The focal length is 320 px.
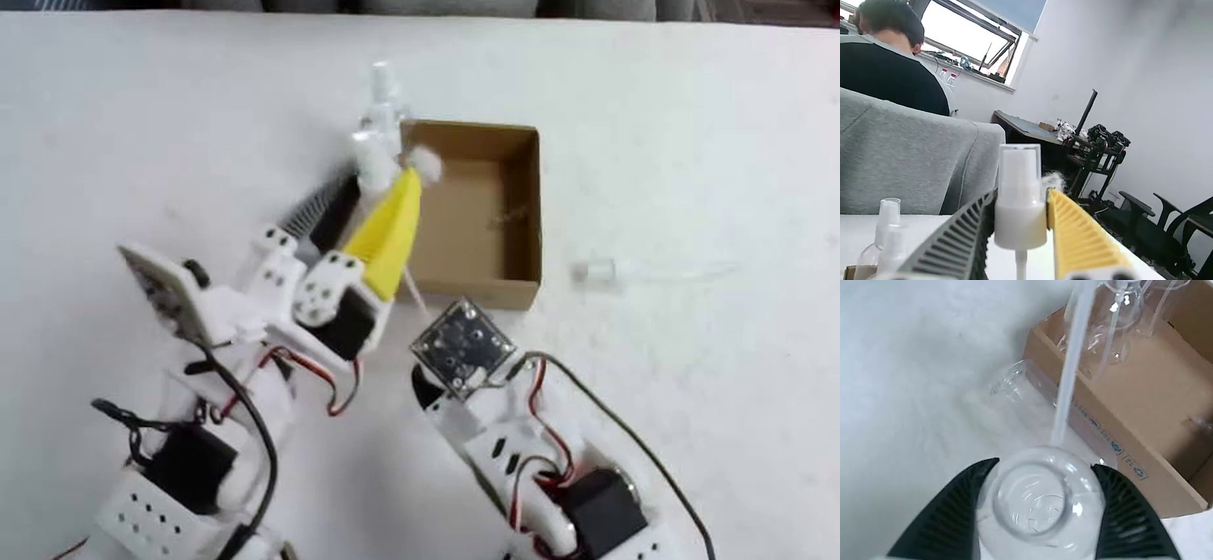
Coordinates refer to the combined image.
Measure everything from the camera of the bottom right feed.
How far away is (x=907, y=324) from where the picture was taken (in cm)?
26.0

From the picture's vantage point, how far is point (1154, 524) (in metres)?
0.092

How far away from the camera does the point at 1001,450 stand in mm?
229

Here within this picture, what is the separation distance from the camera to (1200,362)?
0.284 metres

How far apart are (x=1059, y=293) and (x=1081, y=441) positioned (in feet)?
0.471

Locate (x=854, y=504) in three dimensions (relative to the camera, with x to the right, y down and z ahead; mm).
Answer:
(-105, 52, 204)

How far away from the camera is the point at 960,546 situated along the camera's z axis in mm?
88

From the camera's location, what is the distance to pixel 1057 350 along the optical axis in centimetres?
21.0

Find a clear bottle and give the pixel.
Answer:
(1039, 519)

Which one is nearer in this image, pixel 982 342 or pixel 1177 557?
pixel 1177 557

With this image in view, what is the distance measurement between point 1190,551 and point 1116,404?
12.0 cm

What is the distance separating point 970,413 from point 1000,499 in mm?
133

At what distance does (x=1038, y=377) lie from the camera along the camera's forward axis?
249 mm

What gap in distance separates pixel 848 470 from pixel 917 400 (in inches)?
2.45

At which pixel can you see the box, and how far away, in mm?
(1156,402), 261 mm

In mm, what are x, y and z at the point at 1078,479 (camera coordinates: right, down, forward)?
(19, 21, 113)

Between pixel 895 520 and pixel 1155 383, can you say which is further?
pixel 1155 383

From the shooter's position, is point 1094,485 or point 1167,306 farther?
point 1167,306

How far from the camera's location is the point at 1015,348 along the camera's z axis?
265 millimetres
